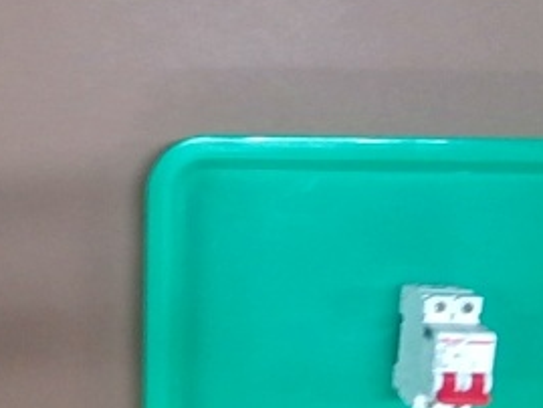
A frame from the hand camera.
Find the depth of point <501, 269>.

roughly 0.556 m

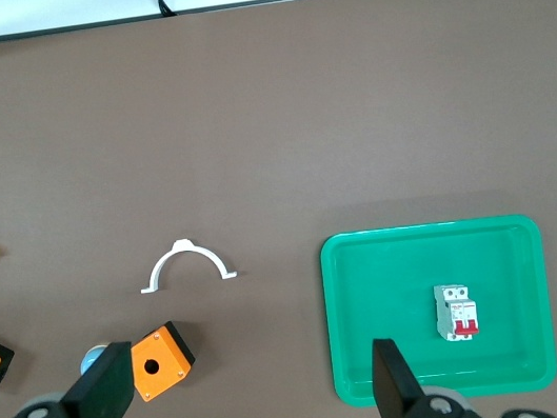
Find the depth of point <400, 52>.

roughly 0.643 m

